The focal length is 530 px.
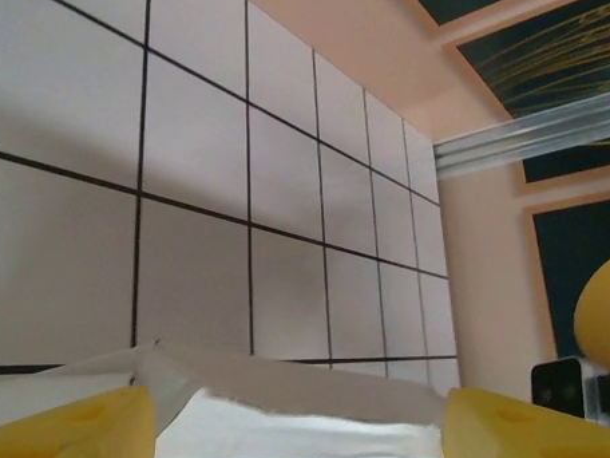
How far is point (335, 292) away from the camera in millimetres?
473

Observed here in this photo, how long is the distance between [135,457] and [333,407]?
11.9 centimetres

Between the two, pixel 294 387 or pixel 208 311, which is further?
pixel 208 311

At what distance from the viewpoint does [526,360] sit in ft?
2.21

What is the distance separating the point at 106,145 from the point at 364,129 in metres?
0.34

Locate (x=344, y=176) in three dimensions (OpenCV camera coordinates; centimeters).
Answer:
(3.9, -5.2, 52.5)

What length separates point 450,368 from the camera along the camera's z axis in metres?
0.66

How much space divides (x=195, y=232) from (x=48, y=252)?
0.338ft

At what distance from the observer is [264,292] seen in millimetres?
392

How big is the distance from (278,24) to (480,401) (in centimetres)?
45.0

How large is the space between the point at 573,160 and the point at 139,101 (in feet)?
1.89

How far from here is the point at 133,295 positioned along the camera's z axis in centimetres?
29.8

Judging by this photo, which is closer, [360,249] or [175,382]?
[175,382]

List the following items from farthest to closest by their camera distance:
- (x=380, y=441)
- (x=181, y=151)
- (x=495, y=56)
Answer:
(x=495, y=56) → (x=181, y=151) → (x=380, y=441)

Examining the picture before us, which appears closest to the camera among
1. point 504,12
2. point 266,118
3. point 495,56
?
point 266,118

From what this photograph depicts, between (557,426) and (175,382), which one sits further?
(175,382)

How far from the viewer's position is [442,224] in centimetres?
75.3

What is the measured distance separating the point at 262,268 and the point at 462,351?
16.64 inches

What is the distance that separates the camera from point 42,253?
0.843 ft

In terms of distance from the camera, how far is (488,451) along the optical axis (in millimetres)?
74

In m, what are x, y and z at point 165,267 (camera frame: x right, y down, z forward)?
(-0.085, 0.023, 0.320)

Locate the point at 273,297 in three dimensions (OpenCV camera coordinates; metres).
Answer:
(-0.024, 0.052, 0.400)

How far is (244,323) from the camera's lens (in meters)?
0.37
